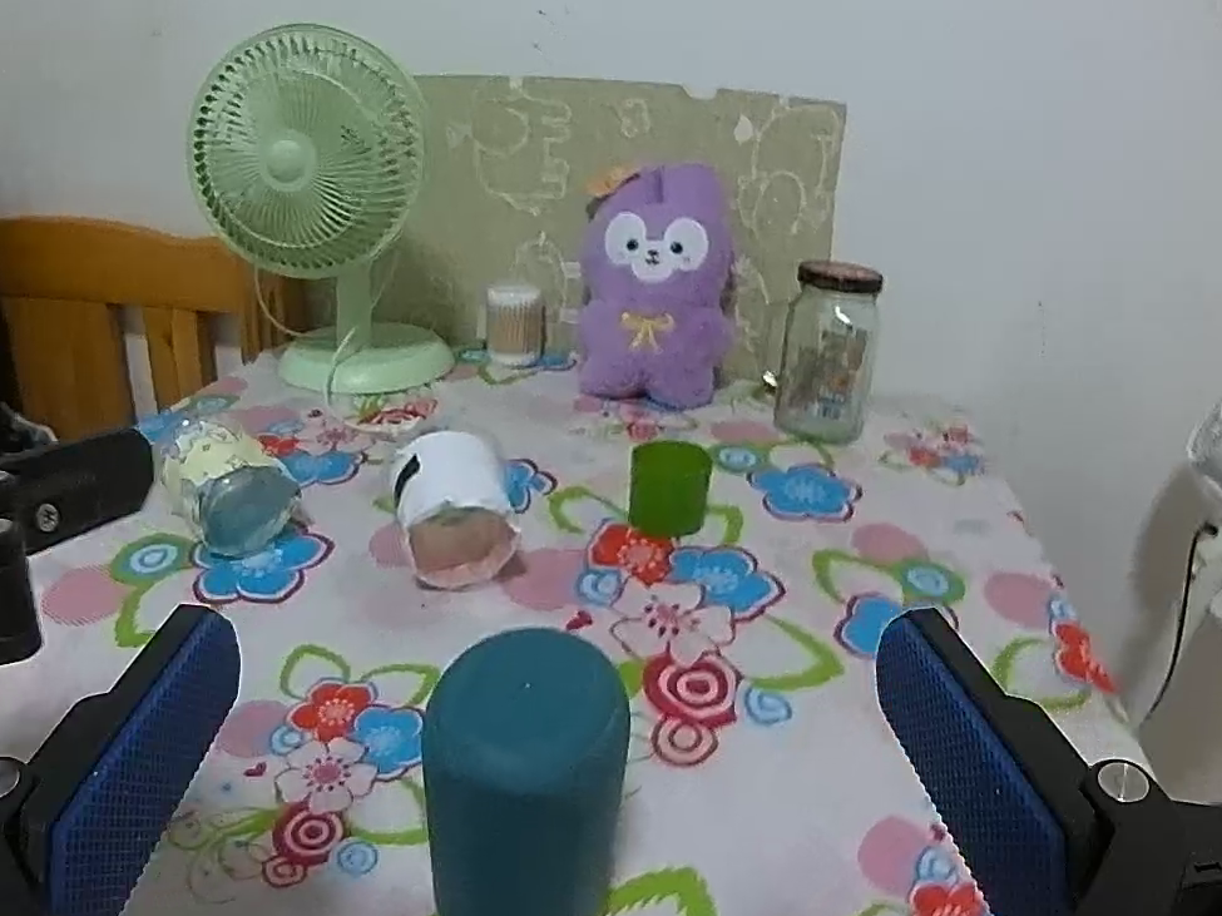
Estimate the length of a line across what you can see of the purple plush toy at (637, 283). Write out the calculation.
Real size ≈ 13.3 cm
Edges: (584, 282), (731, 287)
Size in the image = √((731 − 584)² + (287 − 282)²) = 147 px
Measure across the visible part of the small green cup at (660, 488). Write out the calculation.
Real size ≈ 4.9 cm
Edges: (630, 486), (709, 492)
Size in the image = √((709 − 630)² + (492 − 486)²) = 79 px
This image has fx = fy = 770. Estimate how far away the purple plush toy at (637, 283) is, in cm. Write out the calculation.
Depth = focal length × real size / size in the image = 770 × 13.3 / 147 = 69.7 cm
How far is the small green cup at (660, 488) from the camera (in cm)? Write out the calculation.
Depth = focal length × real size / size in the image = 770 × 4.9 / 79 = 47.8 cm
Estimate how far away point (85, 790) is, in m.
0.063
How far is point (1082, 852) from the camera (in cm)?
5.4
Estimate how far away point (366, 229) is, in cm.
62.0
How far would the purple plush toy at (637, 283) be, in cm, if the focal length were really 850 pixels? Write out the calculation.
Depth = focal length × real size / size in the image = 850 × 13.3 / 147 = 76.9 cm
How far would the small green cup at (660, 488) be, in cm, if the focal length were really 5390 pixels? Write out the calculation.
Depth = focal length × real size / size in the image = 5390 × 4.9 / 79 = 334.3 cm
